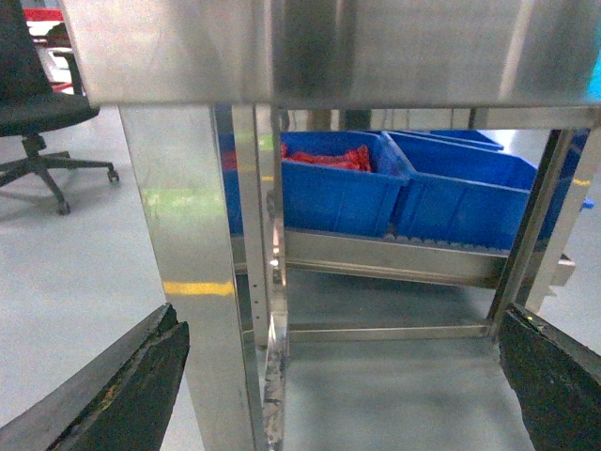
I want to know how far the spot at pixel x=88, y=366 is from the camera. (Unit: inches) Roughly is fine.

3 inches

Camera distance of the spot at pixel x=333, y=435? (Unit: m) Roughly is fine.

0.80 metres

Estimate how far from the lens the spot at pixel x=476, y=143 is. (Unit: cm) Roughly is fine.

127 centimetres

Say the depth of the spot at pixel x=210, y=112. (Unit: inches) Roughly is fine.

5 inches

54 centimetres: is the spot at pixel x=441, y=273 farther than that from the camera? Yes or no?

yes

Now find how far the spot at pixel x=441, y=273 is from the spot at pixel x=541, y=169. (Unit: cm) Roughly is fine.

33 centimetres

